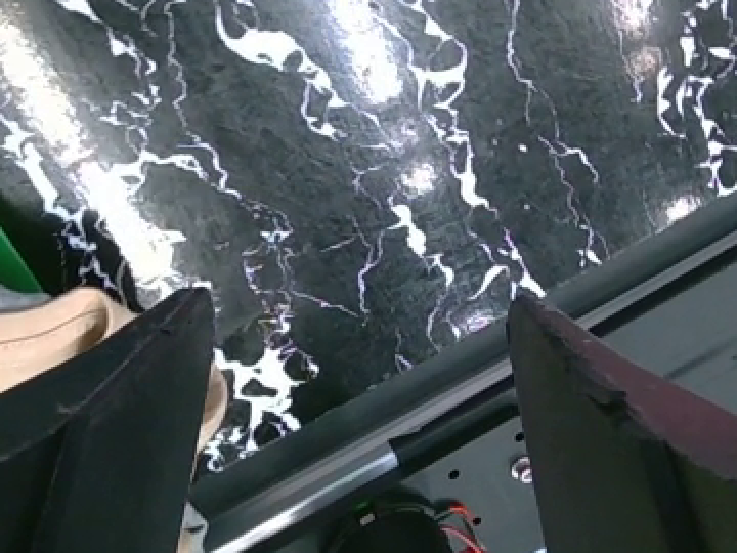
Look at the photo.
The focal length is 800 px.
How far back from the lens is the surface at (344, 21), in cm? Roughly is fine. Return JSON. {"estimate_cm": 31}
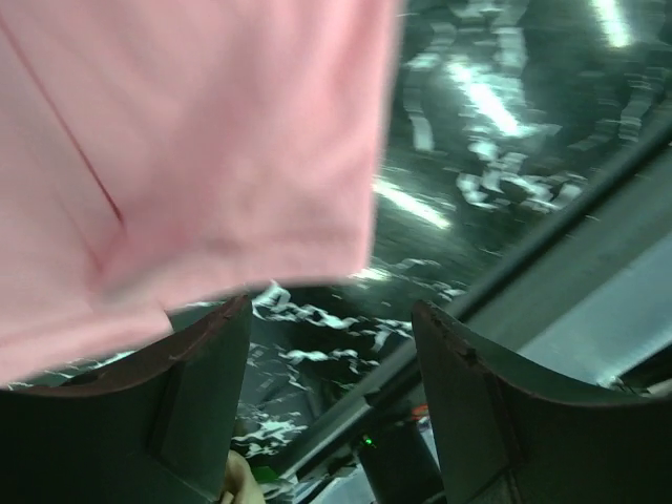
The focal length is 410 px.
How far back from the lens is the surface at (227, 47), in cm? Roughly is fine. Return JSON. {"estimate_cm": 11}
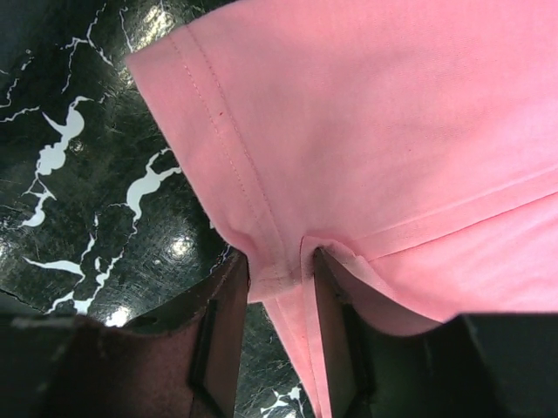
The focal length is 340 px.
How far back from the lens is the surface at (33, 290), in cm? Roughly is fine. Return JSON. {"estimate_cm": 15}
